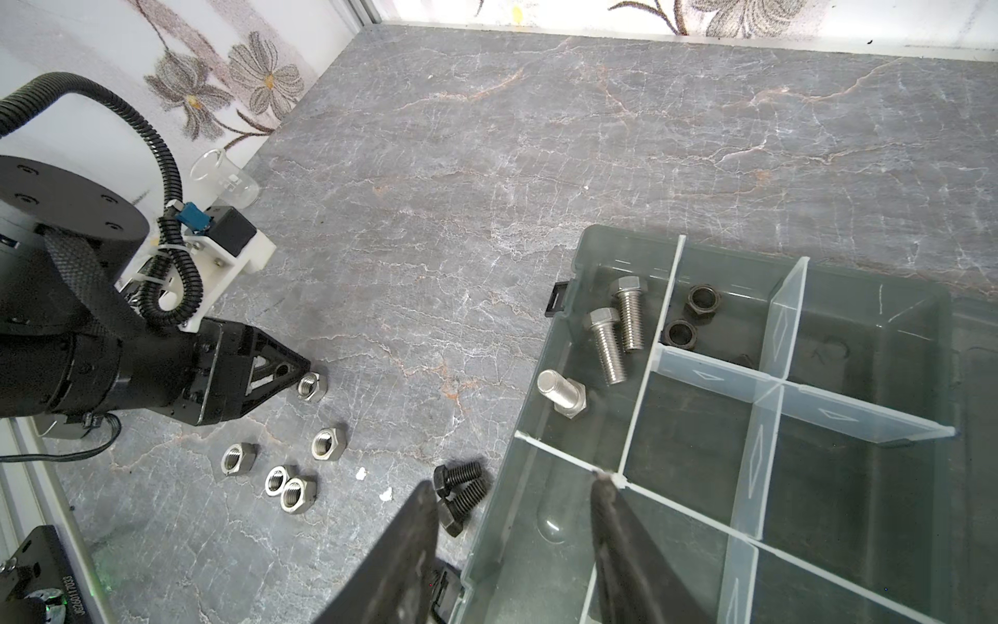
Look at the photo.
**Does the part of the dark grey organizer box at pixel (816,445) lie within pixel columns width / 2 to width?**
Yes

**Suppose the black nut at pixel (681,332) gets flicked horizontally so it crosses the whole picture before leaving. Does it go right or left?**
Left

